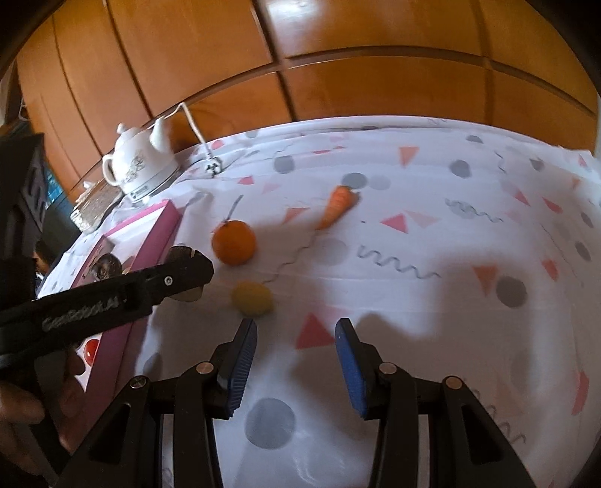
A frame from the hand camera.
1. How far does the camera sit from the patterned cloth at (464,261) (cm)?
15.0 cm
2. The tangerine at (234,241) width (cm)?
3.9 cm
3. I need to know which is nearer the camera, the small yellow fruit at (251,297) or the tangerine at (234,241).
the small yellow fruit
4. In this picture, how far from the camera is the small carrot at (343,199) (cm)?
21.7 cm
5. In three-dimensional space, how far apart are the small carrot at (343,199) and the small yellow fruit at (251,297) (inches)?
5.1 in
